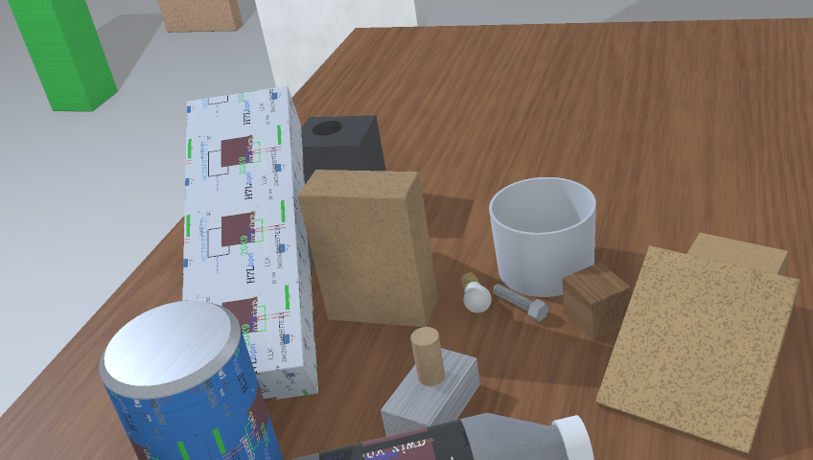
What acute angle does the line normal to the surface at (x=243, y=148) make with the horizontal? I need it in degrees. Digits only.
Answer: 64
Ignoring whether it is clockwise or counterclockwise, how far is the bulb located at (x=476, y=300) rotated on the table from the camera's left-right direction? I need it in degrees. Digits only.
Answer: 79
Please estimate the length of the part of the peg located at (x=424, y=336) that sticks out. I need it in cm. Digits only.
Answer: 3.2
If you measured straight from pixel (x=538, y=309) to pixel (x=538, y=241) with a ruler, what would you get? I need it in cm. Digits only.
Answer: 4.5
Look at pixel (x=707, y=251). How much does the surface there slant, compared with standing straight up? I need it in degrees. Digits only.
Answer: 90
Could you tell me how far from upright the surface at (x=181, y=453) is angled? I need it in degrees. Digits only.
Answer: 0
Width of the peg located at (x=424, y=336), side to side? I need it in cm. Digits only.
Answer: 1.7
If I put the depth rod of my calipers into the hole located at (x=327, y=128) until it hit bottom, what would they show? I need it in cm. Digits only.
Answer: 0.9
